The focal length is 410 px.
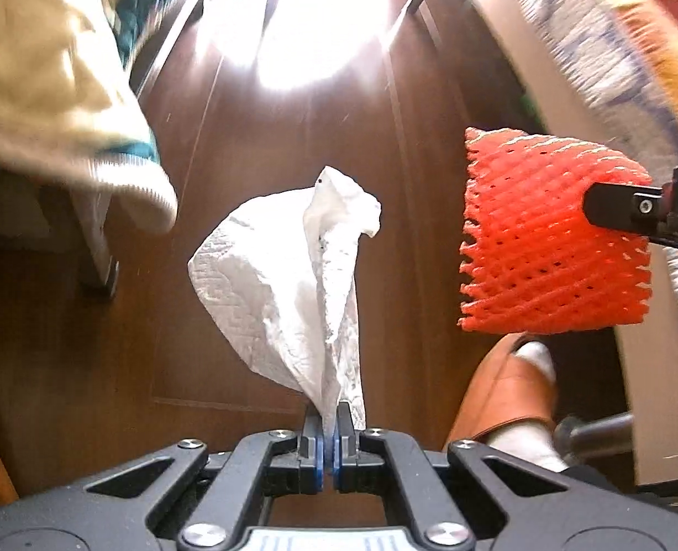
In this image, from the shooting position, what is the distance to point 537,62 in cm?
47.4

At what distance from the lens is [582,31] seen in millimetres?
364

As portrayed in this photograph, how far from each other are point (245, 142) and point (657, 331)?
0.497m

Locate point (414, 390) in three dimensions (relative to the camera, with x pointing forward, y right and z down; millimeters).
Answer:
(418, 80, 119)

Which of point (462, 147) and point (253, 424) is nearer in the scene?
point (253, 424)

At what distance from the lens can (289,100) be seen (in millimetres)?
547

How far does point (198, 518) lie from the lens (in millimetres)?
59

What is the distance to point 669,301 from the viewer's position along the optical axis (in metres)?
0.280

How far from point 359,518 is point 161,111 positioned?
52.3cm

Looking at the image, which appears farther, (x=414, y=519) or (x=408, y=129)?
(x=408, y=129)

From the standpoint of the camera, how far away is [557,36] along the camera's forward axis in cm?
41.4

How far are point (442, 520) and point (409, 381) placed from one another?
14.68 inches

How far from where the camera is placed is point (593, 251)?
0.532 ft

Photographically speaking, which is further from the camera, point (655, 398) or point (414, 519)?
point (655, 398)

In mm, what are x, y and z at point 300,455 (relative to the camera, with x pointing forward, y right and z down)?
(100, -10, 46)

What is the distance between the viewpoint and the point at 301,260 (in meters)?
0.139

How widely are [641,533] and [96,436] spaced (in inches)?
14.91

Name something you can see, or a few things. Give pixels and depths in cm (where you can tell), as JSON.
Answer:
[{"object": "crumpled white paper tissue", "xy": [288, 284], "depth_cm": 13.6}, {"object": "red foam fruit net", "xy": [546, 239]}]
